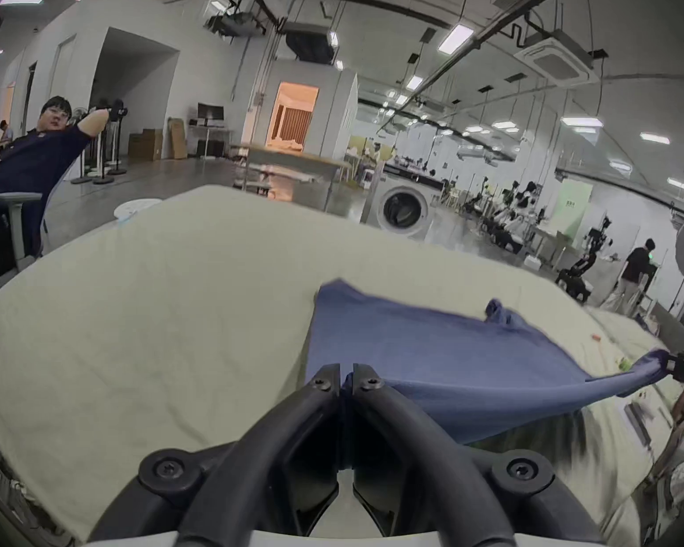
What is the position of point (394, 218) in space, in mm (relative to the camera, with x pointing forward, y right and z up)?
(2230, 486, 502)

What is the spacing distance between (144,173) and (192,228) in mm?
3748

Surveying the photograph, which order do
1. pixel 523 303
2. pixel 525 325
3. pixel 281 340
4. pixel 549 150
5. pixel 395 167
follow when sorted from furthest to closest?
pixel 549 150 > pixel 395 167 > pixel 523 303 > pixel 525 325 > pixel 281 340

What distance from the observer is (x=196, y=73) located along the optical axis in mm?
3580

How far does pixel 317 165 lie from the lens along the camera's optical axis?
179.0 cm

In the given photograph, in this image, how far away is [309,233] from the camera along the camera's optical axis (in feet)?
2.594

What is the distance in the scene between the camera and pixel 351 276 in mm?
616

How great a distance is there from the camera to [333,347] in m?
0.355

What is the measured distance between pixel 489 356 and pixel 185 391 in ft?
1.662

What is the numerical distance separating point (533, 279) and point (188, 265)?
145.7cm

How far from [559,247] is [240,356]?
252.27 inches

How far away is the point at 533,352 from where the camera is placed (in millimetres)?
446

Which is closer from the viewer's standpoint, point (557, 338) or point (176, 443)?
point (176, 443)

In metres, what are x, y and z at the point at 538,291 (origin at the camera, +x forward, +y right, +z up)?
(0.917, 0.901, -0.095)

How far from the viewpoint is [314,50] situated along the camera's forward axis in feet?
13.734

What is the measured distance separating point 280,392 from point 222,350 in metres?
0.102

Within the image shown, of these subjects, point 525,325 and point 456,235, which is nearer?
point 525,325

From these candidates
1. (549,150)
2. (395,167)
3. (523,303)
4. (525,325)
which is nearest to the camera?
(525,325)

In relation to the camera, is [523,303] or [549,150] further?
[549,150]

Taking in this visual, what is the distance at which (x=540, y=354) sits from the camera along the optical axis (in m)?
0.443

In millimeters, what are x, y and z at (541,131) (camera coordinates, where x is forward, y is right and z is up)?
(4726, 5614, 3876)

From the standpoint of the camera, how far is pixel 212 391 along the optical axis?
260 millimetres
